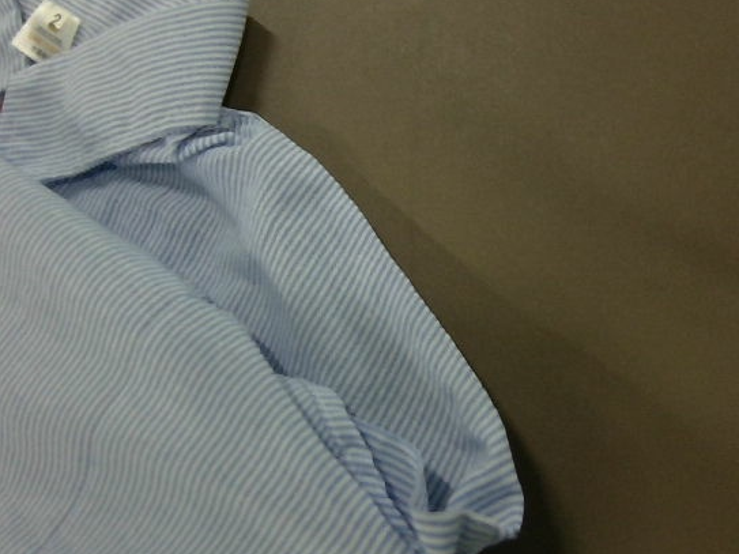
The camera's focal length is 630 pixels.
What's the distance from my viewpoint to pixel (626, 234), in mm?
The depth is 176 millimetres.

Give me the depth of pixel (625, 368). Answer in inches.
That's 6.8 inches.

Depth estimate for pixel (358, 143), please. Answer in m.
Somewhere near 0.208 metres.

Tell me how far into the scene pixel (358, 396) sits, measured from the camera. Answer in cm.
Somewhere near 19.2 centimetres.

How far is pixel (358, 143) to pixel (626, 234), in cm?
Roughly 8.9 centimetres in a straight line.

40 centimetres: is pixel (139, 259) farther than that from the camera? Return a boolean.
false

